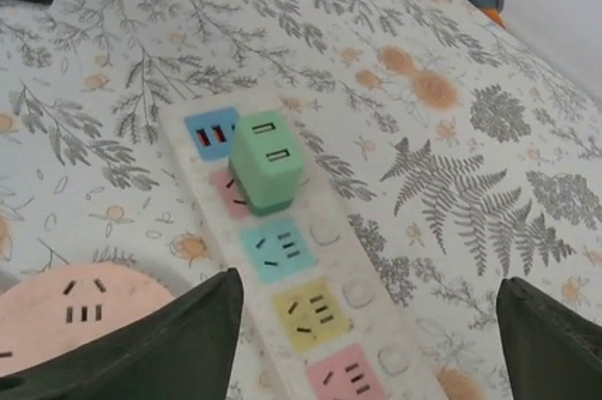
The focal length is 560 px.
### If the image were mirrored left-to-right, which side would the green plug be on relative to the round pink socket, right or left?
Left.

### Which direction, right or left, would a camera pan that heads away from the round pink socket?
Right.

### If paint floods the photo upward from the bottom, does the round pink socket stay clear of it longer than the green plug?
No.

### In the camera's view, which direction should the gripper travel to get farther from the green plug, right or left?
Right.

